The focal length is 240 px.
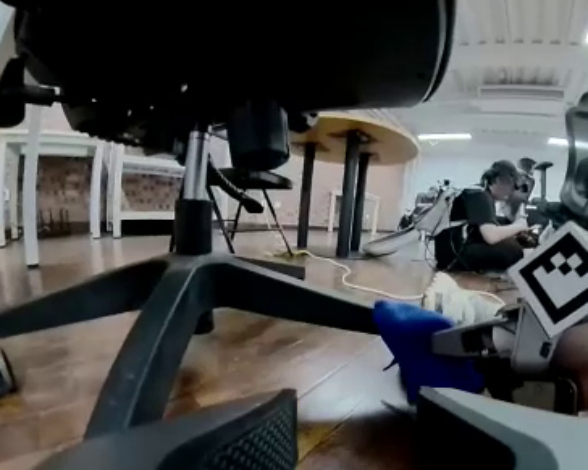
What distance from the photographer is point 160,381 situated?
156 mm

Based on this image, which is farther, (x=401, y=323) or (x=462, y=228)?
(x=462, y=228)

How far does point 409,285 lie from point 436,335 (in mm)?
732

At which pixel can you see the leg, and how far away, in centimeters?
(162, 328), 18.4 centimeters

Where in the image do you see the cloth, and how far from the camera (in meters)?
[424,348], 0.222 meters

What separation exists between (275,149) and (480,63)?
4395 millimetres

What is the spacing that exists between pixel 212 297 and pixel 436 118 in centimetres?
587.1

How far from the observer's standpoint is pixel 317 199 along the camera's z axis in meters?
4.308

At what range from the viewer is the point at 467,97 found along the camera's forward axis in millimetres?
3541

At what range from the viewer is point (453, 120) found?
4.274 metres

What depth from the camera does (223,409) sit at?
6.7 cm

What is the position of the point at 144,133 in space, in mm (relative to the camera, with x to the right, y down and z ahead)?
(-212, -144, 327)

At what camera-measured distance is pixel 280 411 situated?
0.074 m

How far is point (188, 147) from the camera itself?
1.054ft

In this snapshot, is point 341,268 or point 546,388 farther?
point 341,268

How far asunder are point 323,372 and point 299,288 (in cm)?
15.0

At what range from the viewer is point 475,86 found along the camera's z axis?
3190mm

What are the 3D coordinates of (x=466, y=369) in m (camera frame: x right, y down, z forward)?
(0.162, 0.129, 0.173)

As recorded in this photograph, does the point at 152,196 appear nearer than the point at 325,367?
No
